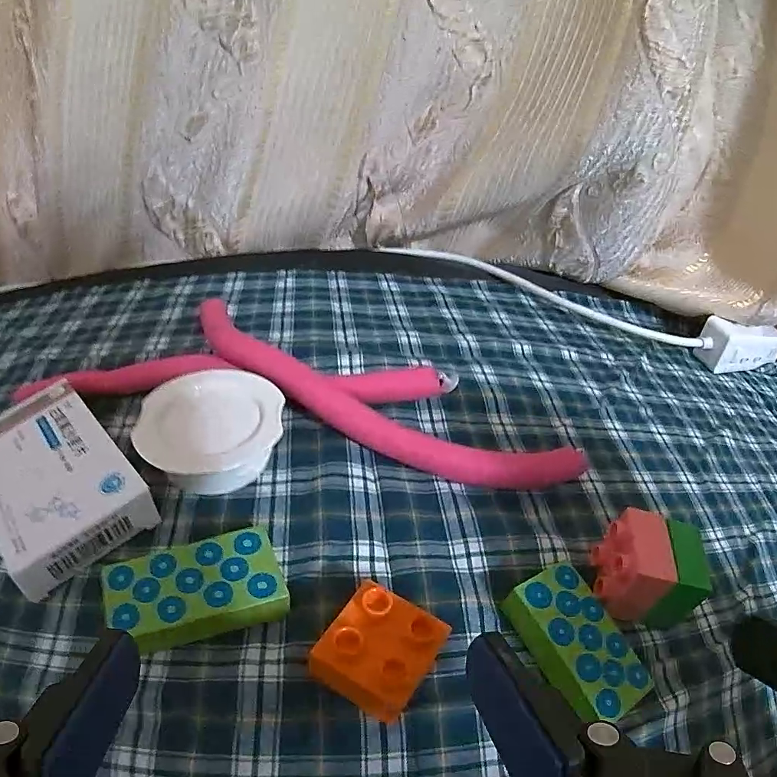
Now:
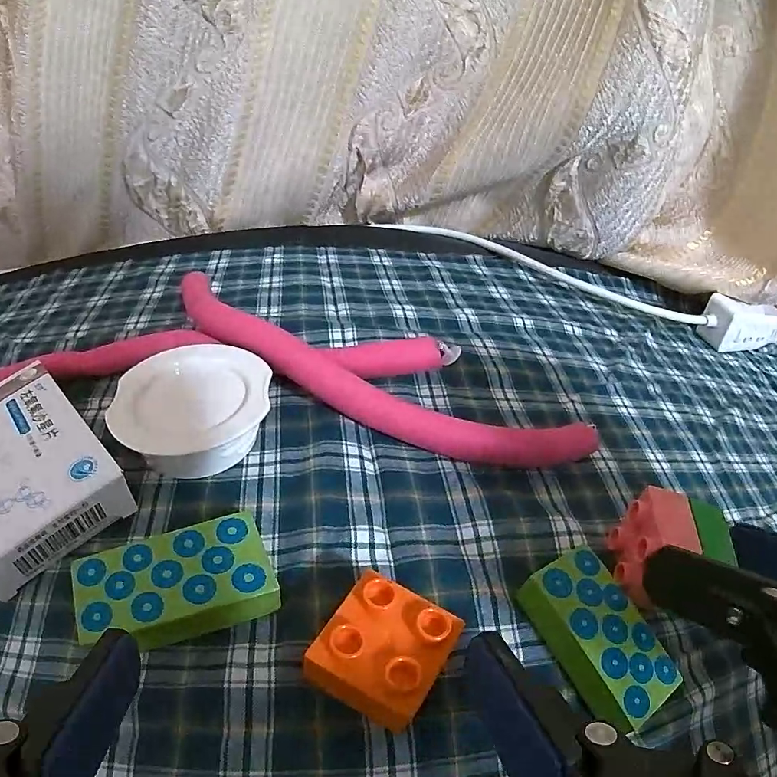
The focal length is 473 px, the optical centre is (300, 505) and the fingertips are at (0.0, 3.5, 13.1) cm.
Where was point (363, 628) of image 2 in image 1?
[361, 631]
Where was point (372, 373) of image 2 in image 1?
[377, 399]
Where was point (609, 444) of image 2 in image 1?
[598, 466]
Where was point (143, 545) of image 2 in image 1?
[167, 555]
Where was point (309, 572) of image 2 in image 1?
[315, 581]
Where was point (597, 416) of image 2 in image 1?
[588, 439]
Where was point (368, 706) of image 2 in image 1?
[366, 700]
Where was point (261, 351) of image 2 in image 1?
[274, 377]
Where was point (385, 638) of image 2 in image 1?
[381, 641]
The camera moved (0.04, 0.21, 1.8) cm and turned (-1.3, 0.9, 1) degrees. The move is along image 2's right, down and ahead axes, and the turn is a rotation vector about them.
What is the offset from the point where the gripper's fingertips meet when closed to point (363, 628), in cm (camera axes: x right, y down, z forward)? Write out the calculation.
In image 1: (361, 631)
Lens distortion: too large to triangulate
Depth ≈ 11.7 cm
Right of the camera = (x - centre x) × depth / focal length = (363 - 300) × 11.7 / 473 = 1.6 cm
Down from the camera = (y - centre y) × depth / focal length = (628 - 505) × 11.7 / 473 = 3.0 cm
Offset = (right, down, depth) - fingertips = (1.6, 3.0, 11.7) - (0.0, 3.5, 13.1) = (1.6, -0.5, -1.4) cm
Would closing now pinch that exact spot? yes
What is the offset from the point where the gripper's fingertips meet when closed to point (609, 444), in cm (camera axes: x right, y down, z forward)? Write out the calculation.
In image 1: (598, 466)
Lens distortion: too large to triangulate
Depth ≈ 18.7 cm
Right of the camera ≈ 14.6 cm
Down from the camera ≈ -2.8 cm
Offset = (right, down, depth) - fingertips = (14.6, -2.8, 18.7) - (0.0, 3.5, 13.1) = (14.6, -6.3, 5.6) cm
Would closing now pinch that exact spot? no
